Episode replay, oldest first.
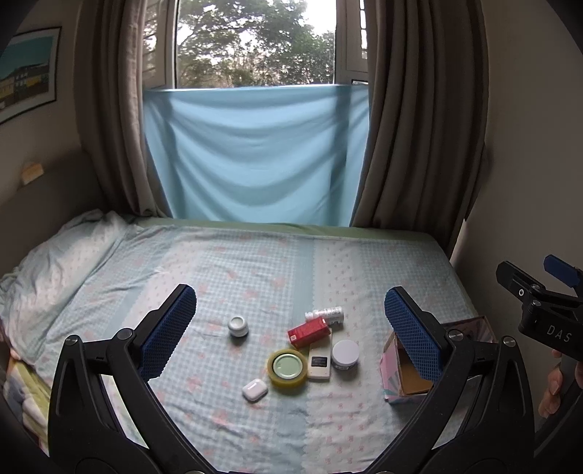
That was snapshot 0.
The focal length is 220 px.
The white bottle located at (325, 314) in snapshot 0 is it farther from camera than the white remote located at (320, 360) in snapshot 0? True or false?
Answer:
True
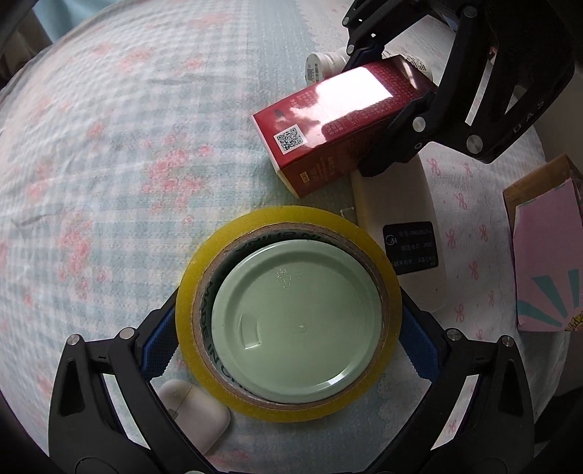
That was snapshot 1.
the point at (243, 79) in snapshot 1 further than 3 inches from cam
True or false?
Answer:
True
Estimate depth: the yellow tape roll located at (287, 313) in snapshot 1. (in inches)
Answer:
From where the picture was taken, the yellow tape roll located at (287, 313) in snapshot 1 is about 3.1 inches away.
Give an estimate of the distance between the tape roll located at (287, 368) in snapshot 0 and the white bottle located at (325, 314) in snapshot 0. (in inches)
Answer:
In the real scene, the tape roll located at (287, 368) in snapshot 0 and the white bottle located at (325, 314) in snapshot 0 are separated by 7.3 inches, point to point.
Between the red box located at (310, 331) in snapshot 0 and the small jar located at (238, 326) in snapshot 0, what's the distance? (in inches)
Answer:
A straight line from the red box located at (310, 331) in snapshot 0 to the small jar located at (238, 326) in snapshot 0 would be 7.4 inches long.
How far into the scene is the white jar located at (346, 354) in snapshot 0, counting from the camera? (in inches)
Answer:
The distance between the lens and the white jar located at (346, 354) in snapshot 0 is 18.1 inches.
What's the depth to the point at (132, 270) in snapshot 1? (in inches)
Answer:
The point at (132, 270) in snapshot 1 appears at a camera distance of 4.1 inches.
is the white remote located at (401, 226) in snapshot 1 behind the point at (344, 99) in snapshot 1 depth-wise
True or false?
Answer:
True
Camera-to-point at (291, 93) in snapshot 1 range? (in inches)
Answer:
The picture puts the point at (291, 93) in snapshot 1 at a depth of 5.9 inches.
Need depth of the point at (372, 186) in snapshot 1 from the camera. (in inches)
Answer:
The distance from the camera to the point at (372, 186) in snapshot 1 is 5.0 inches.
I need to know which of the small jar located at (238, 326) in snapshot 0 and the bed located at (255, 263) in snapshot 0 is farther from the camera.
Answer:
Between the small jar located at (238, 326) in snapshot 0 and the bed located at (255, 263) in snapshot 0, the more distant from the lens is the bed.
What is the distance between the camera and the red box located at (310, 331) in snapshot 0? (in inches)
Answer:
The depth of the red box located at (310, 331) in snapshot 0 is 20.5 inches.
